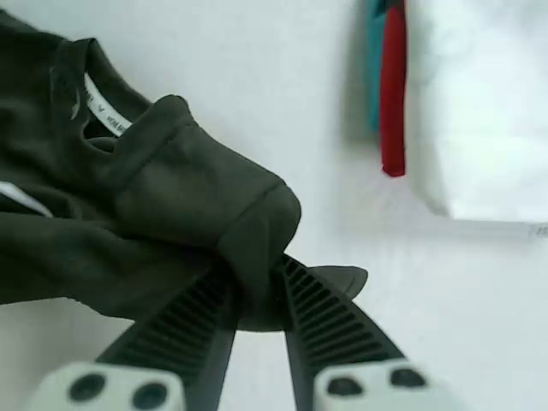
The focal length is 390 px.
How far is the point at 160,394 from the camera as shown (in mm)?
72

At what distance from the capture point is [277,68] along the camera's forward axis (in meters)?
0.244

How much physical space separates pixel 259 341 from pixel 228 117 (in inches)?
5.99

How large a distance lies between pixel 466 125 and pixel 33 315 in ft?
0.963

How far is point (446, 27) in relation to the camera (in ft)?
0.636

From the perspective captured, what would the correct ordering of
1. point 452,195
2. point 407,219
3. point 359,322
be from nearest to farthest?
point 359,322
point 452,195
point 407,219

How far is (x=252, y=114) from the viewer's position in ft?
0.811

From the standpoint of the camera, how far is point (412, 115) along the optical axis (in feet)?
0.644

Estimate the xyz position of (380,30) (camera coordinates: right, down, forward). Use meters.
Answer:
(0.057, -0.102, 0.225)

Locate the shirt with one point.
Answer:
[172, 197]

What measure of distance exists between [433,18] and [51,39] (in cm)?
20.5

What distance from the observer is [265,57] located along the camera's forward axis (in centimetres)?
24.3

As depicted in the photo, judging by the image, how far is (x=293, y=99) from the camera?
0.246 m

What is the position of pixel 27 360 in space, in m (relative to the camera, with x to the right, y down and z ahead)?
(-0.178, 0.108, 0.270)

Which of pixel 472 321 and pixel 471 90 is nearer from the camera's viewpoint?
pixel 471 90

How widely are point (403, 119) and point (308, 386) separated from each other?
0.530 ft

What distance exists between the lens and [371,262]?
25.9cm

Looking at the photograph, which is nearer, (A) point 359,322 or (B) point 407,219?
(A) point 359,322
